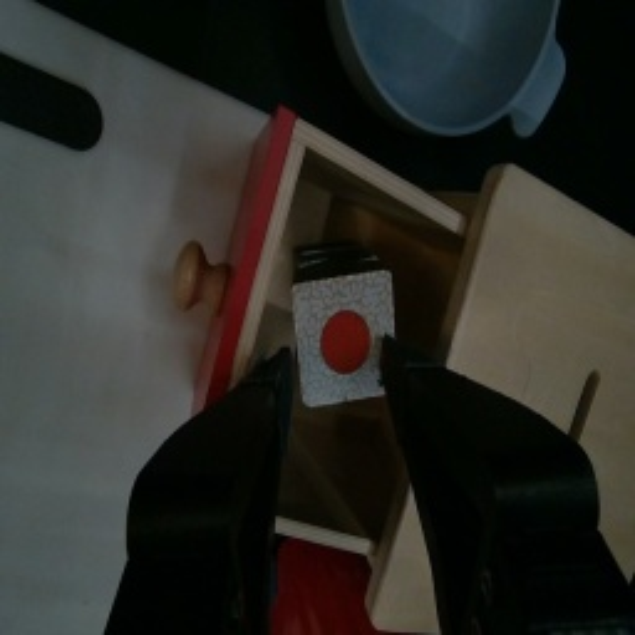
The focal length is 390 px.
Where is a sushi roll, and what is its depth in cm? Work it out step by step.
Pixel: (341, 328)
Opposite edges: (293, 324), (393, 324)
Size in the image = 393 − 293 = 100 px
True size ≈ 3.7 cm
Distance from the camera = focal length × true size ÷ size in the image = 390 × 3.7 ÷ 100 = 14.4 cm
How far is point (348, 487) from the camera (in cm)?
19.9
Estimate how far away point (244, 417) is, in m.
0.093
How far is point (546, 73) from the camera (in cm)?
20.7
